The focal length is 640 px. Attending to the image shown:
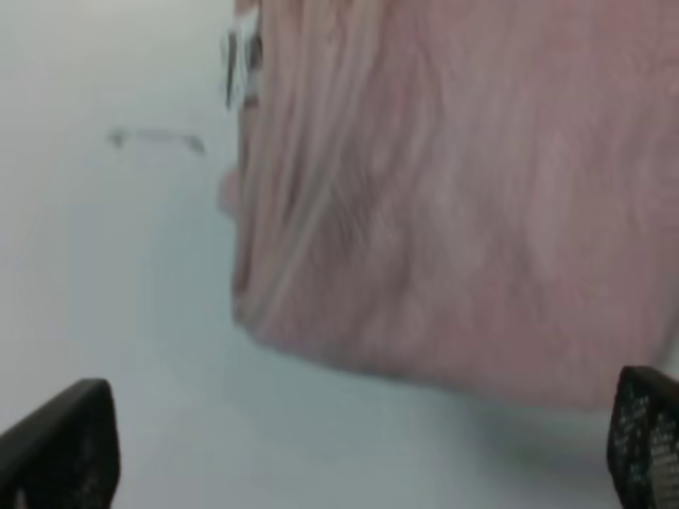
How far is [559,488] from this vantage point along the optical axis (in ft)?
0.90

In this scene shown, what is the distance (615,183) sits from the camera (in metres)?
0.20

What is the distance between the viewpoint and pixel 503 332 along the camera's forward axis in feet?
0.73

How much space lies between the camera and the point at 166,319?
27.6 cm

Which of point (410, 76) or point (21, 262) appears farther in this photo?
point (21, 262)

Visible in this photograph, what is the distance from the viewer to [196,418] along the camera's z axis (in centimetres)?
28.6

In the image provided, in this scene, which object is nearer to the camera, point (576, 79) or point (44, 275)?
point (576, 79)

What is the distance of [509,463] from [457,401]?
35 mm

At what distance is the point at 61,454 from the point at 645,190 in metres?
0.17

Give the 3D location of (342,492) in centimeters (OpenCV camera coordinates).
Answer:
(0.0, 10.5, 28.6)

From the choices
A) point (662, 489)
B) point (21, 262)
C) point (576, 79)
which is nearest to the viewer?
point (662, 489)

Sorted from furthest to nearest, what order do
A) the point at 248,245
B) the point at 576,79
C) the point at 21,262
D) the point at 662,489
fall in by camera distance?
the point at 21,262
the point at 248,245
the point at 576,79
the point at 662,489

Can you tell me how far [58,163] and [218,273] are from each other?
0.08 metres

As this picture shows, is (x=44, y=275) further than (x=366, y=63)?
Yes

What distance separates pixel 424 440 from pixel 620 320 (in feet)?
0.34

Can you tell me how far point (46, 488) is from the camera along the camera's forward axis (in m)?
0.09

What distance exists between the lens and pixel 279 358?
0.896 ft

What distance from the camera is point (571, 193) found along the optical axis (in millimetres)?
205

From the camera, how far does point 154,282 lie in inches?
10.75

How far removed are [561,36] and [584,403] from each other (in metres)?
0.12

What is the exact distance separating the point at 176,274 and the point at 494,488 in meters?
0.16

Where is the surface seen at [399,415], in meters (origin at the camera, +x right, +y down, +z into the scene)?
(0.024, 0.068, 0.273)

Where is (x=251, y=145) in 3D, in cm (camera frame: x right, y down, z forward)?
(-3.2, -3.8, 22.7)
